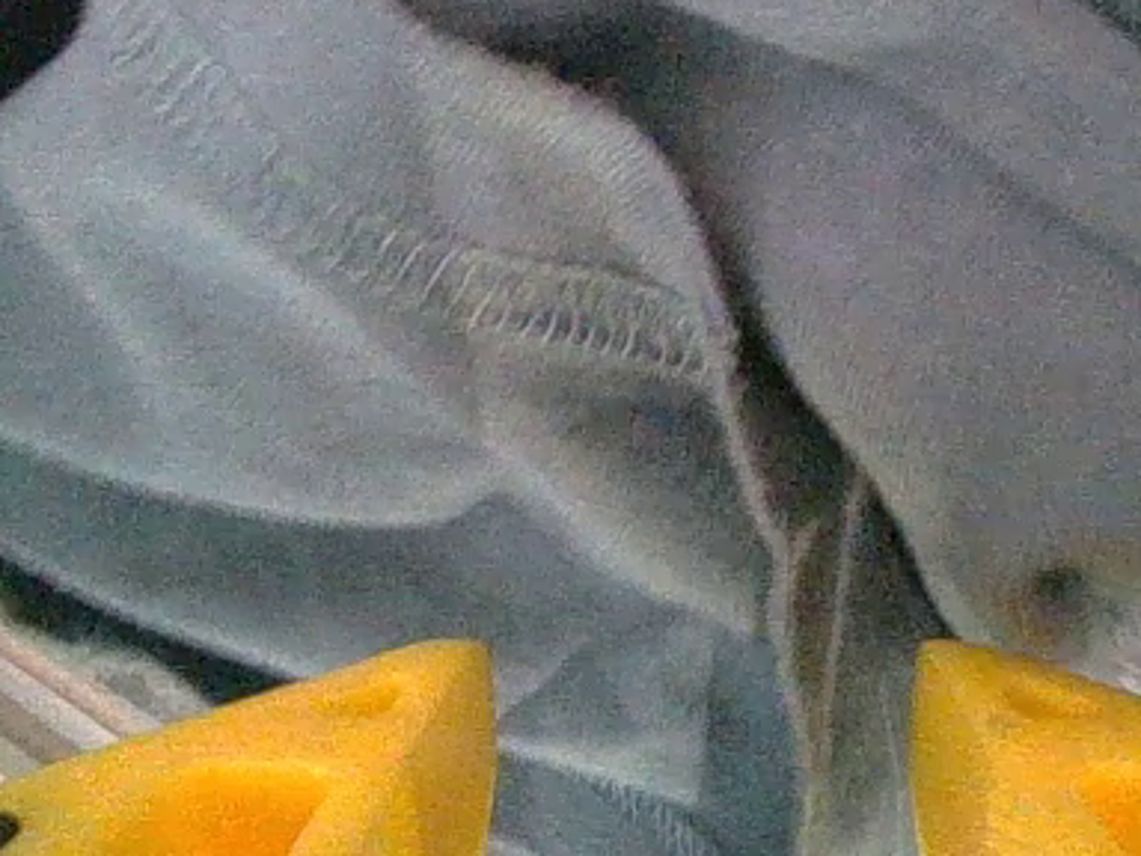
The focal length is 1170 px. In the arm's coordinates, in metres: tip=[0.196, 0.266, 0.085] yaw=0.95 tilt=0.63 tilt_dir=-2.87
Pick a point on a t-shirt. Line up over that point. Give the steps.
T-shirt: pixel (631, 150)
Where the gripper would land: (960, 492)
Offset right in the picture ≈ -0.001 m
Offset up in the picture ≈ 0.044 m
Picture right, in the arm's axes = (cos(yaw), sin(yaw)) = (cos(0.95), sin(0.95)) = (0.582, 0.813)
Picture up, in the arm's axes = (-sin(yaw), cos(yaw)) = (-0.813, 0.582)
Move = offset right × picture right + offset up × picture up = -0.001 × (0.582, 0.813) + 0.044 × (-0.813, 0.582) = (-0.036, 0.025) m
Goal = tip + move = (0.196, 0.266) + (-0.036, 0.025) = (0.160, 0.291) m
Length of the move = √((-0.036)² + 0.025²) = 0.044 m
Lined up already (within 0.02 m)? 0.044 ≥ 0.02, so no
